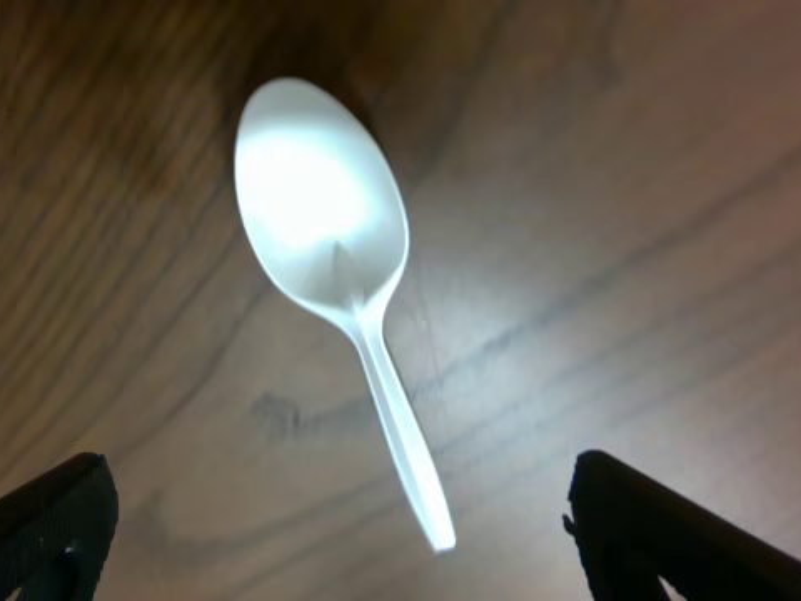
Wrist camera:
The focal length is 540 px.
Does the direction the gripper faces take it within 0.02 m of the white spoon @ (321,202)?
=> no
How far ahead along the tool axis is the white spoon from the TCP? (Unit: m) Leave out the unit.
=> 0.057
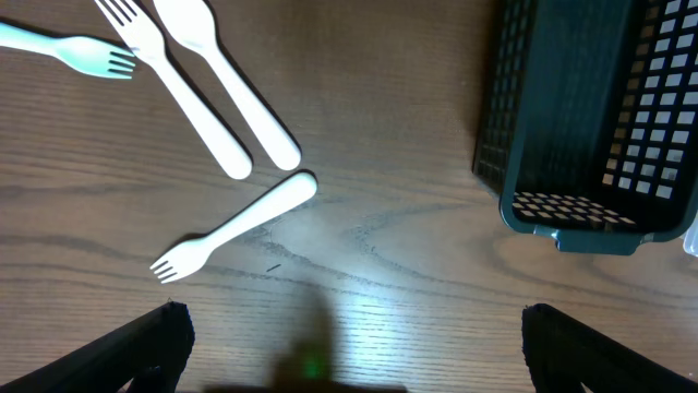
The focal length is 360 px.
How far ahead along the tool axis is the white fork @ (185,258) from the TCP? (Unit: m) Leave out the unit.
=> 0.172
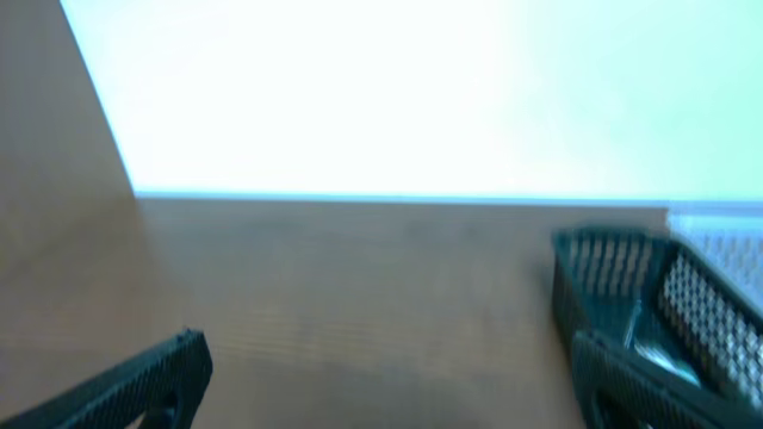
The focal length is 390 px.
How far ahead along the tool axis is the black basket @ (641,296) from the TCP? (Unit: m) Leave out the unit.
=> 0.259
